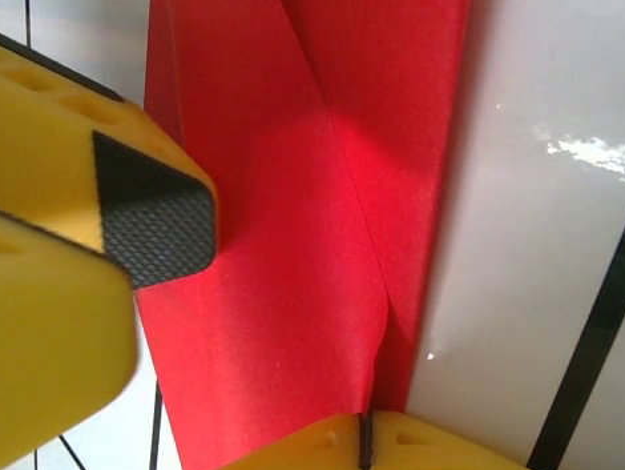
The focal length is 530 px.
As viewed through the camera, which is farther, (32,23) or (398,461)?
(32,23)

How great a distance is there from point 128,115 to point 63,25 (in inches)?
3.39

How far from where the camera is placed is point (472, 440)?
79mm

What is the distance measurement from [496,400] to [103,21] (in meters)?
0.138

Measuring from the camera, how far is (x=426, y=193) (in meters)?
0.077

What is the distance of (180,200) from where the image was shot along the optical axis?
3.55 inches

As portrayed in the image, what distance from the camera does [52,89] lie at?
0.100 meters

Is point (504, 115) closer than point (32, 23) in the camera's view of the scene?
Yes

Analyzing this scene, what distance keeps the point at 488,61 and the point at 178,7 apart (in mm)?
69

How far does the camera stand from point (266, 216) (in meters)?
0.102

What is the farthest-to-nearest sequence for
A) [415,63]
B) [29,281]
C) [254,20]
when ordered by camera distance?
[254,20] → [415,63] → [29,281]

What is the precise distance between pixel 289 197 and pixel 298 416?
0.043m

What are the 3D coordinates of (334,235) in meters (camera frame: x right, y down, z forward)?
(0.004, 0.000, 0.092)

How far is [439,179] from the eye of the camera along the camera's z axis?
7.6 centimetres

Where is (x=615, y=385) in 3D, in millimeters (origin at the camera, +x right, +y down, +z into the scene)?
(38, 19, 63)

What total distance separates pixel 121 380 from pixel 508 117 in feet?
0.191

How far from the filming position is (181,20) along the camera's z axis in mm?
110

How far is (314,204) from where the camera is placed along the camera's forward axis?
0.094 m

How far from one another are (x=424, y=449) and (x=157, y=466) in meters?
0.115

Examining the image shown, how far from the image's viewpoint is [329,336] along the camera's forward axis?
3.75 inches

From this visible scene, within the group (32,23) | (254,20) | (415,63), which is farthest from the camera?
(32,23)

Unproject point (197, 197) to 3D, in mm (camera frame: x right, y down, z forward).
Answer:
(-19, -6, 90)

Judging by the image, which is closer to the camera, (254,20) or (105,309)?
(105,309)
